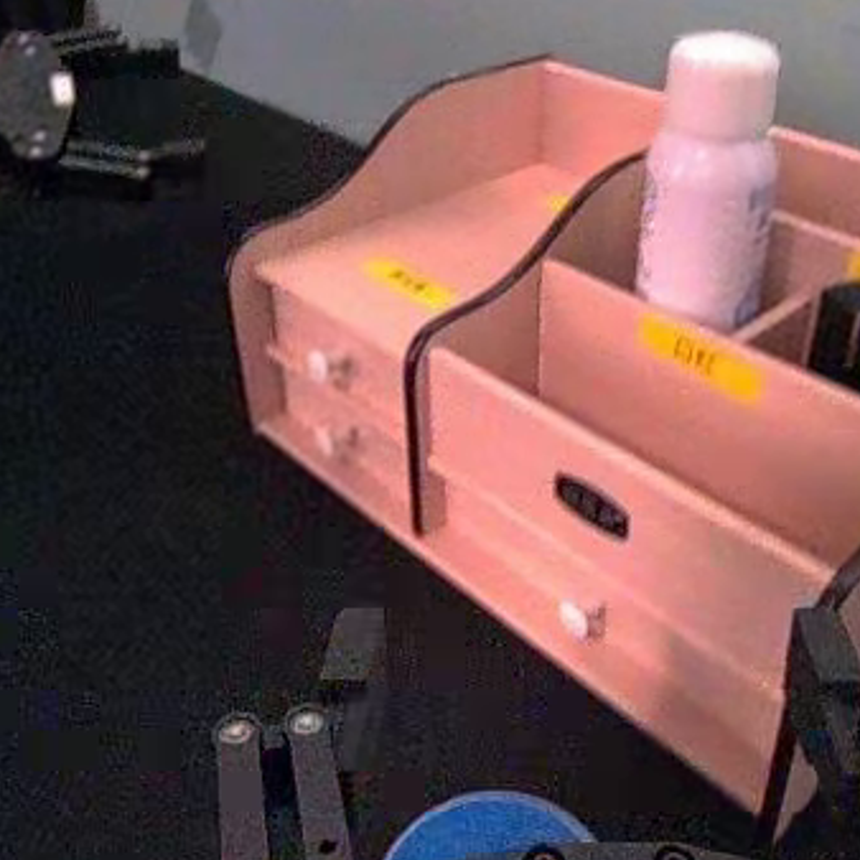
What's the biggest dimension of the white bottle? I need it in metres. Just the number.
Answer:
0.097
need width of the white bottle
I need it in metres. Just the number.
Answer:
0.042
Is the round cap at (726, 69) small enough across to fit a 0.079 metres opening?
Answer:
Yes.
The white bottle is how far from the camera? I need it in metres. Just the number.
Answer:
0.323
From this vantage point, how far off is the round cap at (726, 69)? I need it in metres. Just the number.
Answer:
0.310
